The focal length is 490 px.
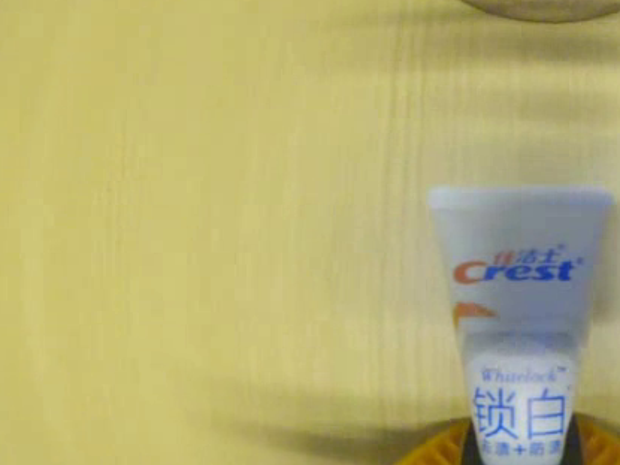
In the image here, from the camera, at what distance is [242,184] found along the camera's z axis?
7.21 inches

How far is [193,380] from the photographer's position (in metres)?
0.189

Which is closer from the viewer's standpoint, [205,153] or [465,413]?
[465,413]

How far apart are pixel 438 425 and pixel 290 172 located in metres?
0.112

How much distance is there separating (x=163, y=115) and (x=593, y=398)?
0.216 m

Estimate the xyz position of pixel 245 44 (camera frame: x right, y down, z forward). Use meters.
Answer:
(-0.035, -0.089, 0.194)

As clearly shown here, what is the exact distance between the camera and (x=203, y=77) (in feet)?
0.661

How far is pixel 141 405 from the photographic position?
0.672 feet

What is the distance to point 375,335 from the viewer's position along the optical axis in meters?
0.156

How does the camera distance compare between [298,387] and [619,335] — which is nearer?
[619,335]

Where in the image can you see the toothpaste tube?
(517, 337)

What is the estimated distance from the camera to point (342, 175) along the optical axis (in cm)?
16.5

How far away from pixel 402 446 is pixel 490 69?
0.501 ft

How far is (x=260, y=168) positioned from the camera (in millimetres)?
180

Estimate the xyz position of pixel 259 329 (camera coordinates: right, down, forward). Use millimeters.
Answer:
(-21, 40, 175)

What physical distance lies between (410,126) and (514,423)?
11.2 cm

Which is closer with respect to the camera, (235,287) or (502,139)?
(502,139)

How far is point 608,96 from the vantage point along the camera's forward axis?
0.128 metres
